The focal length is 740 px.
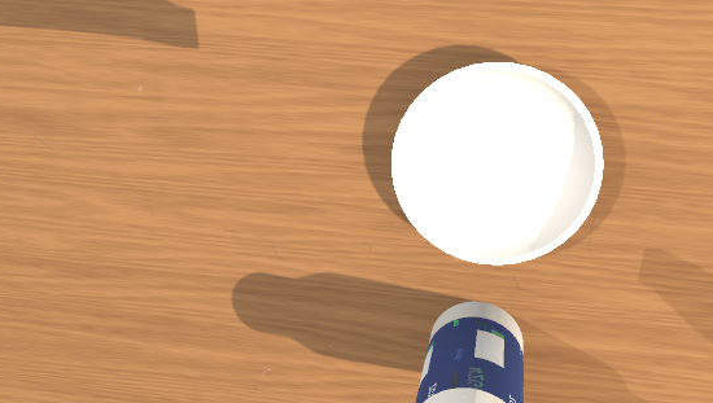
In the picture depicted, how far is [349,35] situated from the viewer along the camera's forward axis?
0.990ft

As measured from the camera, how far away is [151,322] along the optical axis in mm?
368

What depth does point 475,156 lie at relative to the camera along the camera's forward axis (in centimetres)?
30.3

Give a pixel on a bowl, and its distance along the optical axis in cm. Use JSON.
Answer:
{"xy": [497, 163], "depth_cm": 30.2}

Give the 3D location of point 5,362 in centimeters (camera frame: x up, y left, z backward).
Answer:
(-8.4, 18.3, -39.5)

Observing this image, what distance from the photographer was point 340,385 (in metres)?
0.358

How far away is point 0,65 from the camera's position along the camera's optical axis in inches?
13.32

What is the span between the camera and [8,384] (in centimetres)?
40.0

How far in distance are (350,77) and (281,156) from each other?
0.047 m

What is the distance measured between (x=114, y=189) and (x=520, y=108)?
0.187 metres

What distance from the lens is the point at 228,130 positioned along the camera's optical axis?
1.070ft

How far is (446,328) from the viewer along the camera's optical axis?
0.314m

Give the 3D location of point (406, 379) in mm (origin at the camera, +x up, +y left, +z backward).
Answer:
(-85, -24, -350)
